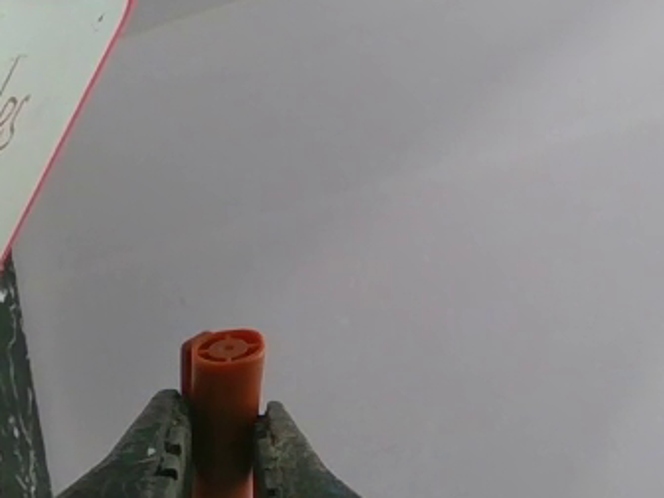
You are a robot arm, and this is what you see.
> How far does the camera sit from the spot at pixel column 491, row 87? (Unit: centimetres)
84.3 centimetres.
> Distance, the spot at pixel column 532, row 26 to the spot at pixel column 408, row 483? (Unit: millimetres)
445 millimetres.
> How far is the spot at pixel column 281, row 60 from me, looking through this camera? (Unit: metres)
0.876 metres.
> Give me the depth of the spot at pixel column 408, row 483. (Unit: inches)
29.7 inches.
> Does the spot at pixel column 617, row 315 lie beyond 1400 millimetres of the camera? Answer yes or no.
No.
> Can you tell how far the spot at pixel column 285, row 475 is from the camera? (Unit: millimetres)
102 millimetres.
